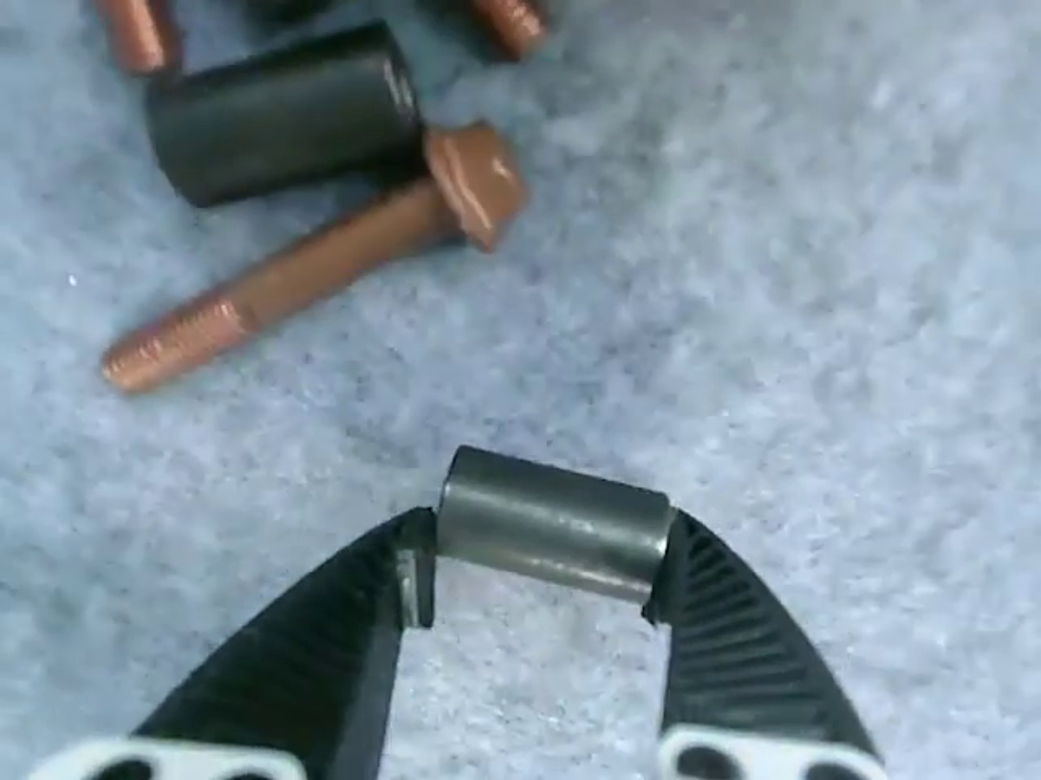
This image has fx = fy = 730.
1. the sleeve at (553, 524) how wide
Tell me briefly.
17 millimeters wide.
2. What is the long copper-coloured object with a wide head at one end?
It is a bolt with a flanged head.
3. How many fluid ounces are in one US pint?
16 fluid ounces
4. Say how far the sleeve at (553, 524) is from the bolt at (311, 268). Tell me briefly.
Approximately 53 millimeters.
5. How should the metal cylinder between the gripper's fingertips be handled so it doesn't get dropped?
Keep a steady, firm grip on it and move it slowly so it doesn't slip or twist out.
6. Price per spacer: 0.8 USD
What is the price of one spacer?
0.8 USD
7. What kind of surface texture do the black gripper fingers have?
Ridged, with parallel grooves
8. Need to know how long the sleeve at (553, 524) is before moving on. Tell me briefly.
Roughly 35 millimeters.
